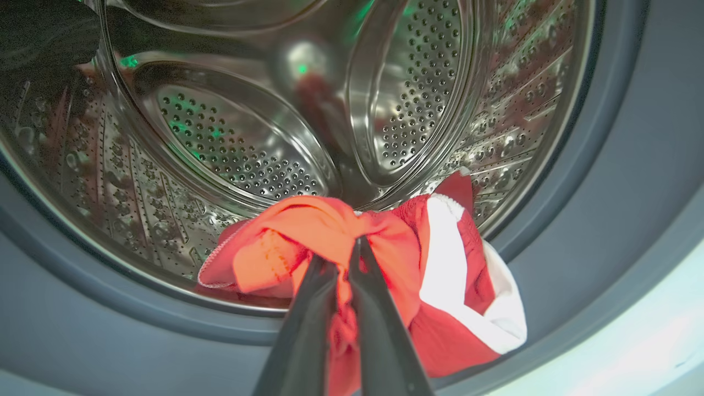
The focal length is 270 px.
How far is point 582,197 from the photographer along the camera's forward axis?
11.8 centimetres

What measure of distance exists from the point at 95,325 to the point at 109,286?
1.05 inches

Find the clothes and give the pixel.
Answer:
(440, 274)

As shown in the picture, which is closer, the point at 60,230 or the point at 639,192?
the point at 639,192

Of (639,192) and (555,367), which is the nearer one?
(639,192)

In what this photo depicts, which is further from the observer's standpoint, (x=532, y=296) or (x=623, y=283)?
(x=532, y=296)

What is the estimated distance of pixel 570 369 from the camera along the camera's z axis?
0.150 meters

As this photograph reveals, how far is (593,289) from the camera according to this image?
0.361 ft

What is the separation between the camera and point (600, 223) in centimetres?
11.0

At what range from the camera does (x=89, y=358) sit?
0.124 m

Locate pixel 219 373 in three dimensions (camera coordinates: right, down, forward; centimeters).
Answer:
(-7.5, 9.1, 14.8)

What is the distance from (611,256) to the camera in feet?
0.344

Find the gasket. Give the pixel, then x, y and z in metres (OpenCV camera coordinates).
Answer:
(604, 220), at (0.104, 0.004, 0.108)

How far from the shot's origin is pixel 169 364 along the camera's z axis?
14.4cm

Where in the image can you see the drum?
[247, 137]

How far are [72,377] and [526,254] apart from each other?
8.91 inches

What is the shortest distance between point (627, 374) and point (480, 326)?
0.407 feet

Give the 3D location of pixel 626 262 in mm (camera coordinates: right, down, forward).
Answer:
(106, 20, 100)

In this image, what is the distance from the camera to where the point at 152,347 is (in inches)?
5.78

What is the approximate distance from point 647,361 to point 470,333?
129 millimetres
